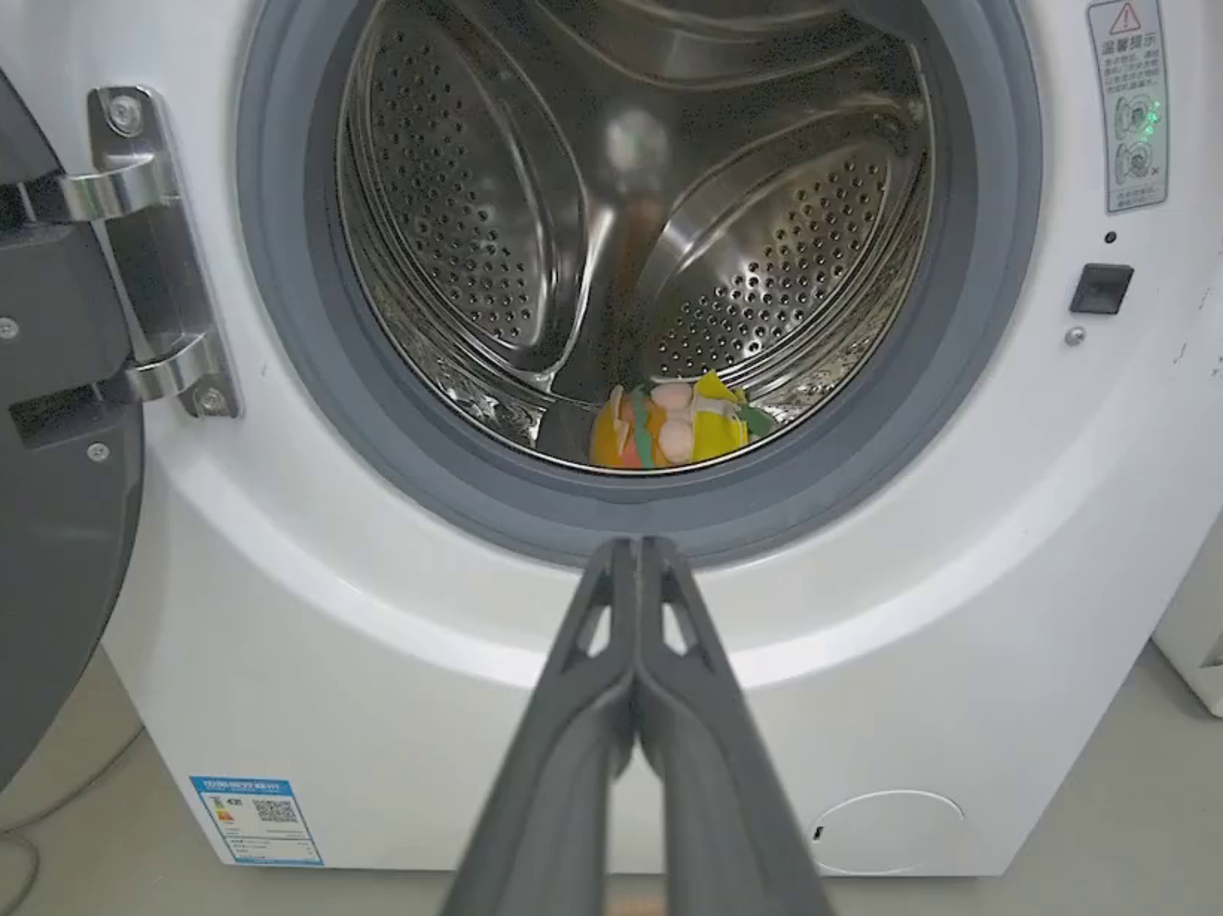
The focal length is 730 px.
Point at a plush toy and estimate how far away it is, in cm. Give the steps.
Pixel: (668, 426)
Endpoints: (592, 434), (758, 410)
Apparent span = √((758 - 592)² + (434 - 410)²) = 168 px
Physical span ≈ 14.1 cm
Distance = focal length × physical span / apparent span = 730 × 14.1 / 168 = 61.3 cm
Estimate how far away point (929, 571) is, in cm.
41.2
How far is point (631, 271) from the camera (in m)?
0.690
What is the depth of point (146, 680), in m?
0.437
